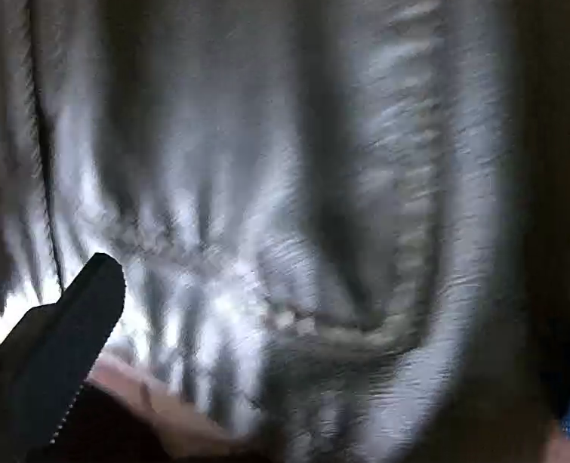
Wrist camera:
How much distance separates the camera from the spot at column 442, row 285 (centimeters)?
11.9 centimeters

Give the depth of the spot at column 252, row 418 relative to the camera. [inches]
7.7 inches

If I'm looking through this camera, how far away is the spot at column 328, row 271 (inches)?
5.6 inches

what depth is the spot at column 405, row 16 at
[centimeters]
10.0 centimeters

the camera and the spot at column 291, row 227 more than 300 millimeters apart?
nope

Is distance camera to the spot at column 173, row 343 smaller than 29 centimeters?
yep

